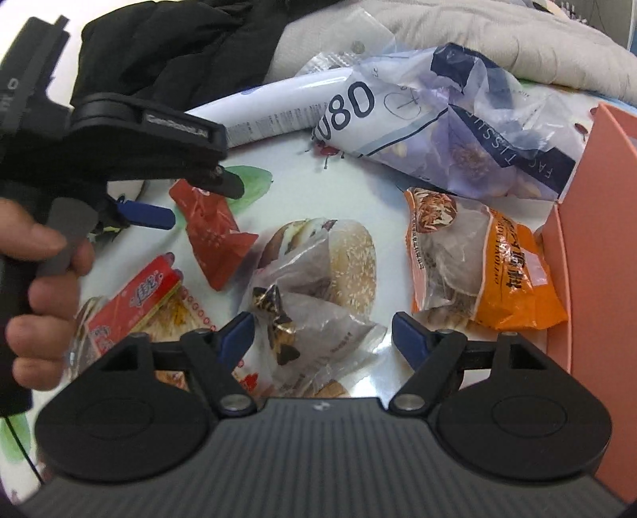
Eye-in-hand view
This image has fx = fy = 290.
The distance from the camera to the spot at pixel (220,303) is 20.0 centimetres.
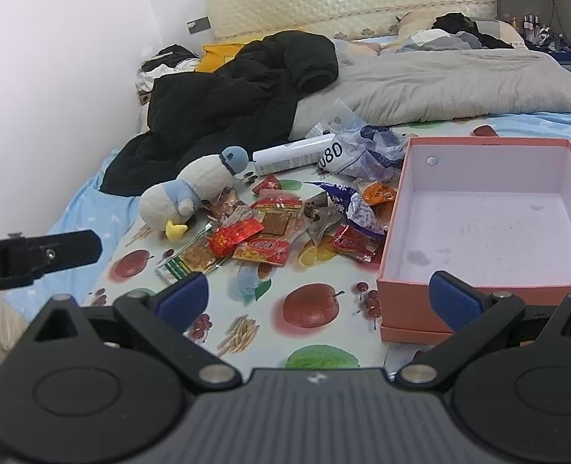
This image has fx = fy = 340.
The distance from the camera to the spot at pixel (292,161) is 77.6 centimetres.
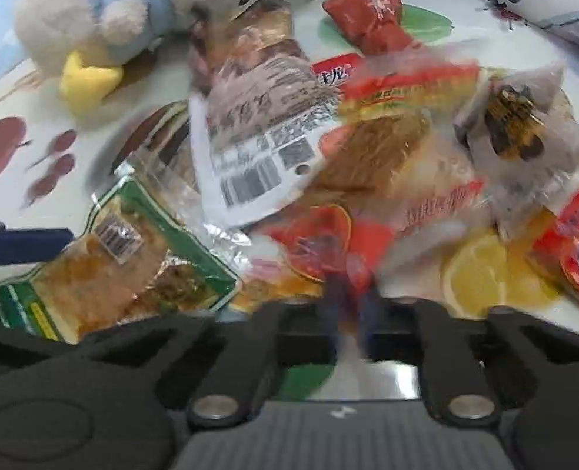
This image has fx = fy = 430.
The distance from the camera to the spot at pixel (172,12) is 28.9 centimetres.
